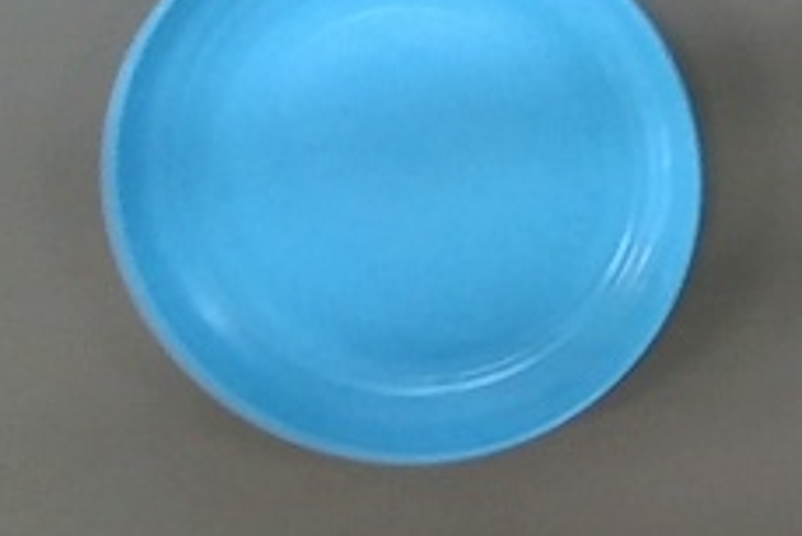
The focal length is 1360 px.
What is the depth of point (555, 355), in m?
0.482
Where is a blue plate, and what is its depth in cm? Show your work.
Location: (404, 159)
Opposite edges: (103, 176), (698, 176)
Size in pixels = 698 − 103 = 595 px
True size ≈ 19.7 cm
Distance = focal length × true size / size in pixels = 1360 × 19.7 / 595 = 45.0 cm
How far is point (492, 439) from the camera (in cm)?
47.6
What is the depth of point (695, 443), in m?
0.505
